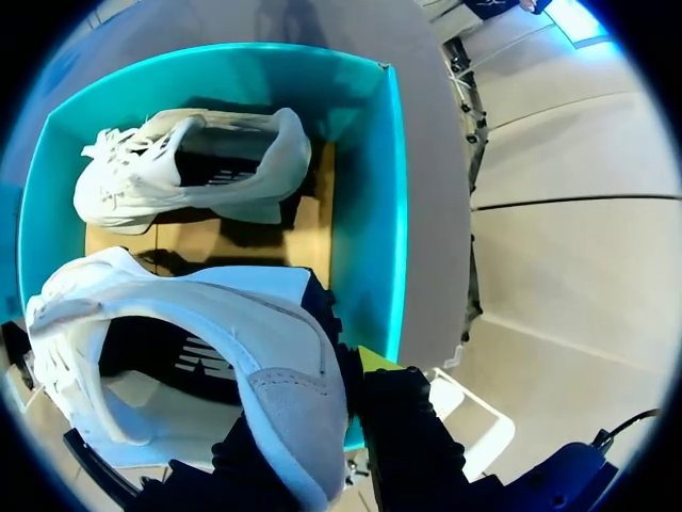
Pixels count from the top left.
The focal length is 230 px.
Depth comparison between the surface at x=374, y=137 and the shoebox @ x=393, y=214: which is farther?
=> surface at x=374, y=137
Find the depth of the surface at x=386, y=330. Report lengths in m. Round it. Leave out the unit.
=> 0.14
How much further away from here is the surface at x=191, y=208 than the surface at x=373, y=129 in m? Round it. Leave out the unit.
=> 0.05
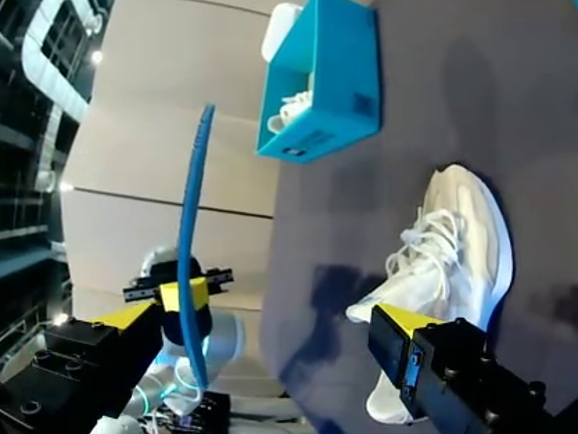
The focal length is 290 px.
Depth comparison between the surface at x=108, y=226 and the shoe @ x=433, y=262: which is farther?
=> surface at x=108, y=226
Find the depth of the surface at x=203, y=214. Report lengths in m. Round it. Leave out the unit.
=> 1.70
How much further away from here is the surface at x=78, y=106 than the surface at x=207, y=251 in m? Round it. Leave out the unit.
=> 2.90
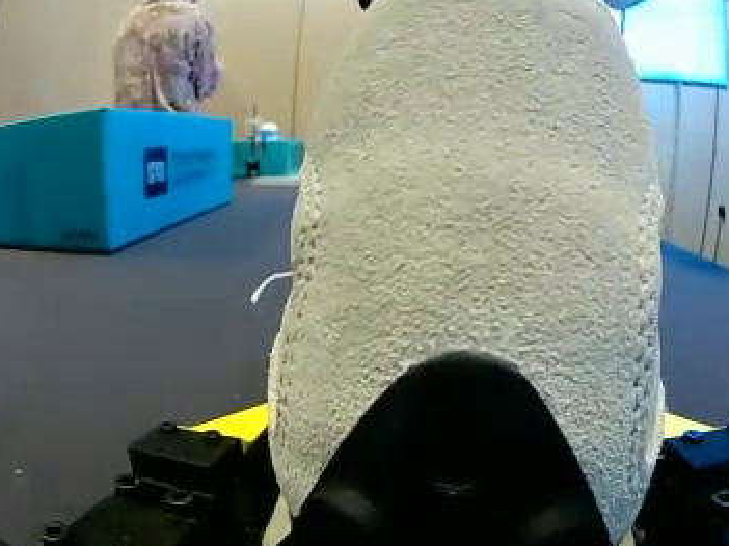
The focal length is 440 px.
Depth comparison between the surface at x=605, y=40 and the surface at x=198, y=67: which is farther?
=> surface at x=198, y=67
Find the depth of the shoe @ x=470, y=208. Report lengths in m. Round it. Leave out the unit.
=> 0.06
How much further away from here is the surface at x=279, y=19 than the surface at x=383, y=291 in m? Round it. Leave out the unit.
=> 2.15
